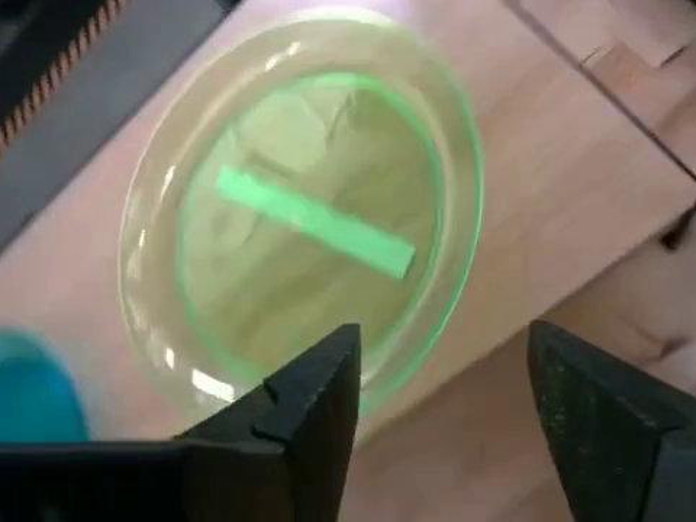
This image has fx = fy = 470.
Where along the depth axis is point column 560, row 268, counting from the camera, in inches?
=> I'd say 5.3 inches.
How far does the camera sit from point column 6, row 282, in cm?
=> 28.2 centimetres.
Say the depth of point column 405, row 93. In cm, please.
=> 16.6 centimetres or so.
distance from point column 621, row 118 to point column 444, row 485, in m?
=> They're about 0.150 metres apart.
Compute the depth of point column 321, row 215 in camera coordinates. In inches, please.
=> That's 7.0 inches.
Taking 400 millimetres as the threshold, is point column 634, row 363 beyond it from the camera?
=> no
